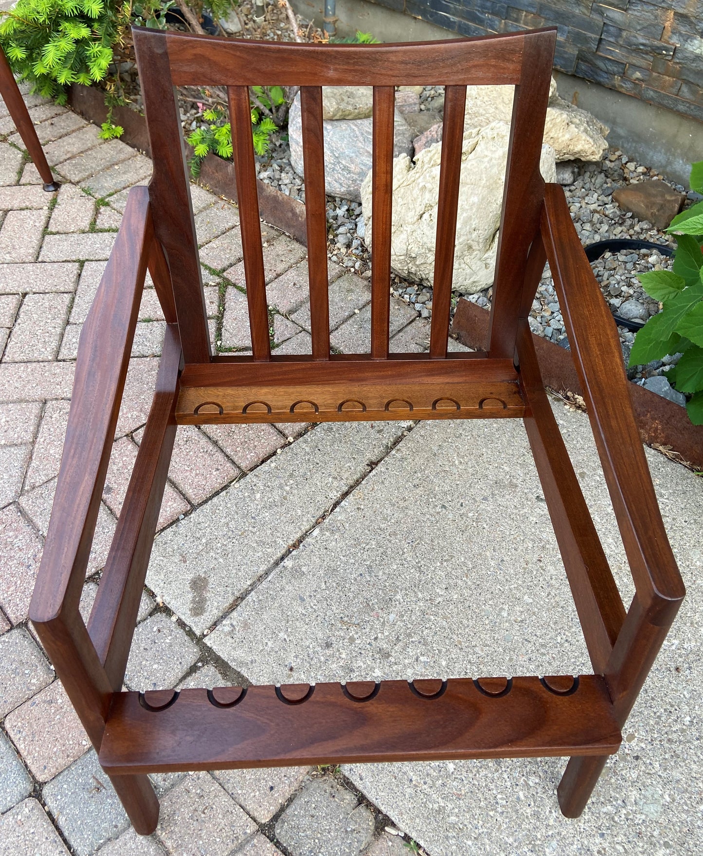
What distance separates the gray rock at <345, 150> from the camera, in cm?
251.4 centimetres
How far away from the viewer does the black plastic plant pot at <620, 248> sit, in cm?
231.7 centimetres
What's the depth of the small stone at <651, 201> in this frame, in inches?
94.6 inches
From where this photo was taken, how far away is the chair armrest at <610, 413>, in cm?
137.2 centimetres
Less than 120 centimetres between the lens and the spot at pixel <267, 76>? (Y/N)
N
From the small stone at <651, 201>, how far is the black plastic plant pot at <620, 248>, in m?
0.168 metres
